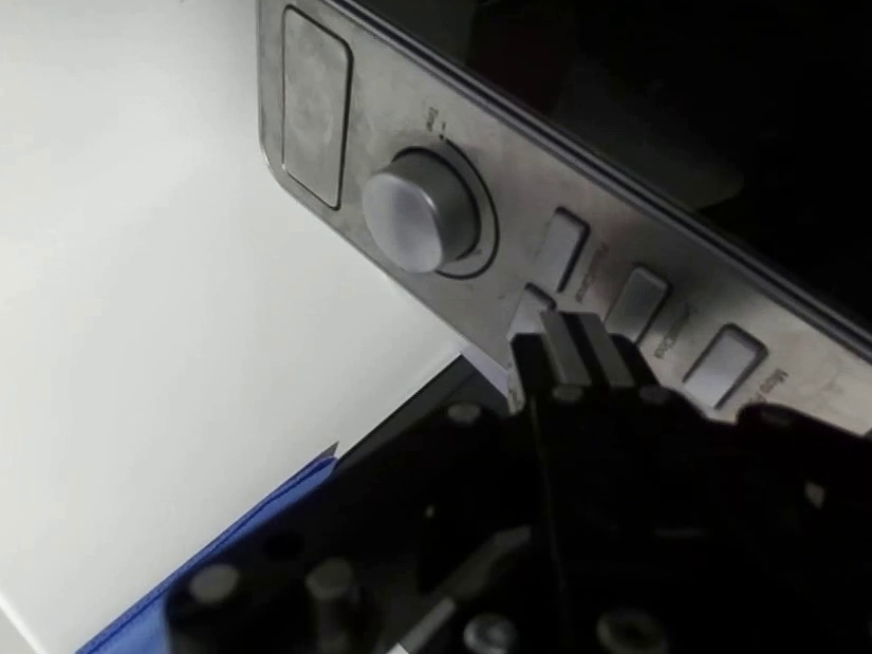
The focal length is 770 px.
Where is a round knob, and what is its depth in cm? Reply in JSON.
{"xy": [419, 198], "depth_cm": 19.8}
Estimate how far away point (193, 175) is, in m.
0.267
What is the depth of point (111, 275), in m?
0.266
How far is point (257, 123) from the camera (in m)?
0.275
